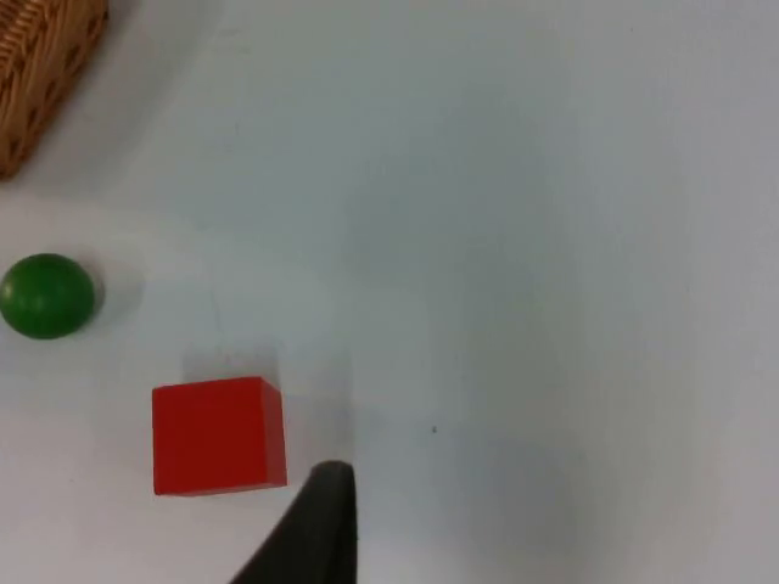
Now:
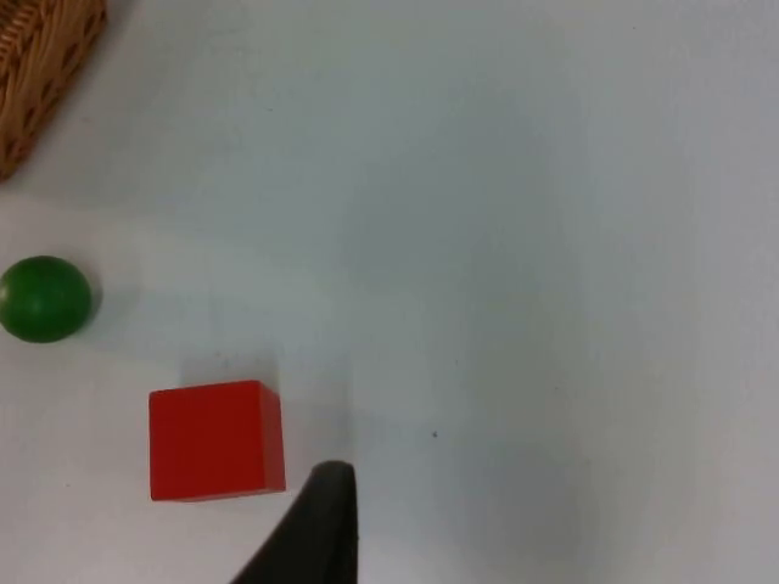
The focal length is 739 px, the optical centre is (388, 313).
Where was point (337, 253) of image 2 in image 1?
[337, 251]
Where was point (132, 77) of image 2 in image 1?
[133, 77]
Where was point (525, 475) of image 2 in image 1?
[523, 469]
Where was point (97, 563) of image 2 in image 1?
[101, 557]
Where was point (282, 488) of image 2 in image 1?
[284, 483]
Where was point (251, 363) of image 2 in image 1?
[252, 359]
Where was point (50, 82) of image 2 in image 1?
[53, 81]
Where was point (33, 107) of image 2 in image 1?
[36, 107]
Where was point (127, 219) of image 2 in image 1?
[129, 217]
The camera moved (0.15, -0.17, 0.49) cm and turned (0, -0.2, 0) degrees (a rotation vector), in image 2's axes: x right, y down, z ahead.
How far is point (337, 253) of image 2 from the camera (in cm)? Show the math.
Same point in image 1: (337, 251)
Lens distortion: small
With the camera's turn undone = (337, 251) rotated by (0, 0.2, 0) degrees = (340, 251)
Parallax in x = 340 - 337 = 3 px, too small to triangulate
Estimated depth ≈ 40.2 cm
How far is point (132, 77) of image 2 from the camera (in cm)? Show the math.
Same point in image 1: (133, 77)
Lens distortion: small
With the camera's turn undone = (133, 77) rotated by (0, 0.2, 0) degrees = (136, 77)
Parallax in x = 136 - 132 = 4 px, too small to triangulate
Estimated depth ≈ 43.8 cm
